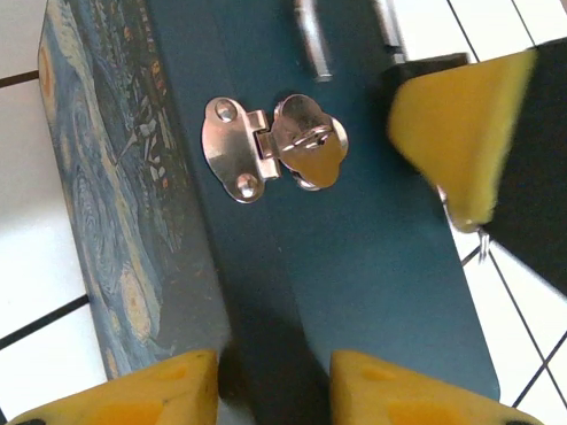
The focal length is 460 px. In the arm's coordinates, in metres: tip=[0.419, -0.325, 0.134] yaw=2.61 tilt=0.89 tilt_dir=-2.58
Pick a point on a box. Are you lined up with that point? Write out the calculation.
Box: pixel (360, 252)
Where the gripper would land if it went straight down: (273, 373)
Offset right in the image: about 0.020 m
Offset up in the image: about 0.027 m
Image right, in the arm's axes = (cos(yaw), sin(yaw)) = (cos(2.61), sin(2.61)) = (-0.862, 0.507)
Image up, in the arm's axes = (-sin(yaw), cos(yaw)) = (-0.507, -0.862)
Move = offset right * image right + offset up * image up = 0.020 * (-0.862, 0.507) + 0.027 * (-0.507, -0.862) = (-0.031, -0.013) m
Target = tip + move = (0.419, -0.325) + (-0.031, -0.013) = (0.388, -0.338) m
Length of the move = sqrt((-0.031)^2 + (-0.013)^2) = 0.034 m
Lined up (within 0.02 m)? 0.034 >= 0.02, so no
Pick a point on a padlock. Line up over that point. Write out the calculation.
Padlock: pixel (343, 10)
Where the gripper would land if it went straight down: (273, 373)
Offset right in the image: about 0.016 m
Offset up in the image: about 0.091 m
Image right, in the arm's axes = (cos(yaw), sin(yaw)) = (cos(2.61), sin(2.61)) = (-0.862, 0.507)
Image up, in the arm's axes = (-sin(yaw), cos(yaw)) = (-0.507, -0.862)
Move = offset right * image right + offset up * image up = 0.016 * (-0.862, 0.507) + 0.091 * (-0.507, -0.862) = (-0.060, -0.070) m
Target = tip + move = (0.419, -0.325) + (-0.060, -0.070) = (0.359, -0.395) m
Length of the move = sqrt((-0.060)^2 + (-0.070)^2) = 0.092 m
Lined up before moving (within 0.02 m)? 0.092 >= 0.02, so no
